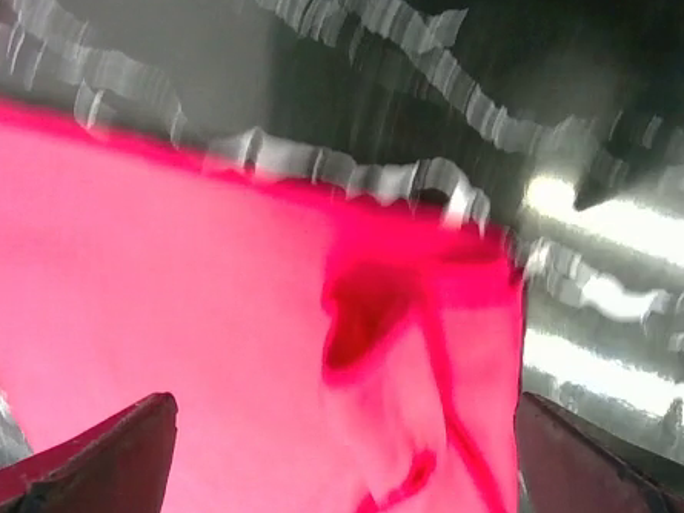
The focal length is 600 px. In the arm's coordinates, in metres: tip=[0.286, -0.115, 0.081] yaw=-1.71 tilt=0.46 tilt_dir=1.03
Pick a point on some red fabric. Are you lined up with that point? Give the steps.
Red fabric: pixel (302, 367)
Spot straight below the gripper: (433, 264)
Error right in the picture ≈ -0.055 m
Error up in the picture ≈ -0.070 m
Picture right, in the arm's axes = (cos(yaw), sin(yaw)) = (cos(-1.71), sin(-1.71)) = (-0.139, -0.990)
Picture up, in the arm's axes = (-sin(yaw), cos(yaw)) = (0.990, -0.139)
Move = error right · picture right + error up · picture up = -0.055 · (-0.139, -0.990) + (-0.070) · (0.990, -0.139) = (-0.062, 0.064) m
New position = tip + move = (0.286, -0.115) + (-0.062, 0.064) = (0.224, -0.051) m
Distance to move = √((-0.062)² + 0.064²) = 0.089 m
Lined up (within 0.02 m)? 0.089 ≥ 0.02, so no
